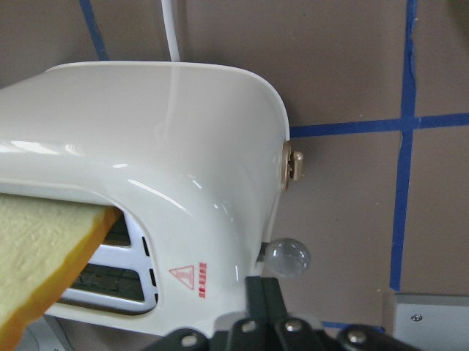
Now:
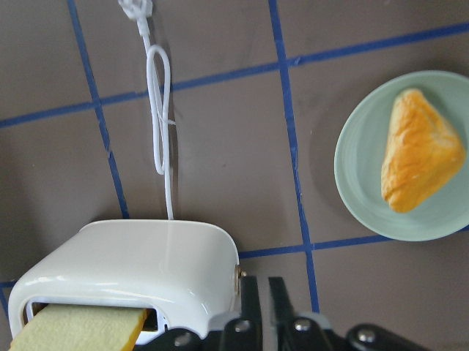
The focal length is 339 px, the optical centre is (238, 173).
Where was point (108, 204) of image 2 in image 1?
[76, 40]
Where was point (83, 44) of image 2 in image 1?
out of view
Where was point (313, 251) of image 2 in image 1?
[416, 130]
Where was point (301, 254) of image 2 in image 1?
[393, 135]
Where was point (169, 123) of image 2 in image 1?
out of view
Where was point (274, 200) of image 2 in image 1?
[361, 32]
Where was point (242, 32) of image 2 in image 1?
out of view
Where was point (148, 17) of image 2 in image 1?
out of view
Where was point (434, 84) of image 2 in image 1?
out of view
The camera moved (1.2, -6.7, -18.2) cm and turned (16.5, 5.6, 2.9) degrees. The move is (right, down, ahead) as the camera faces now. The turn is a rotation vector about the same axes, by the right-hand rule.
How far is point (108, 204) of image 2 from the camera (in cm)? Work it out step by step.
Match in image 1: (76, 40)
Lens distortion: small
Without the rotation = (76, 40) rotated by (-16.5, -5.6, -2.9) degrees = (41, 149)
Disparity in x = 41 − 108 = -67 px
Pixels from centre = 41 − 238 = -197 px
Depth = (focal length × move right − pixels from centre × move ahead) / disparity = (339 × 1.2 − (-197) × (-18.2)) / (-67) = (406.8 − 3585.4) / (-67) = -3178.6 / (-67) = 47.4 cm
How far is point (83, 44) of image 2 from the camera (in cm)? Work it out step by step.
Match in image 1: out of view, so can't triangulate
Depth ≈ 42.7 cm
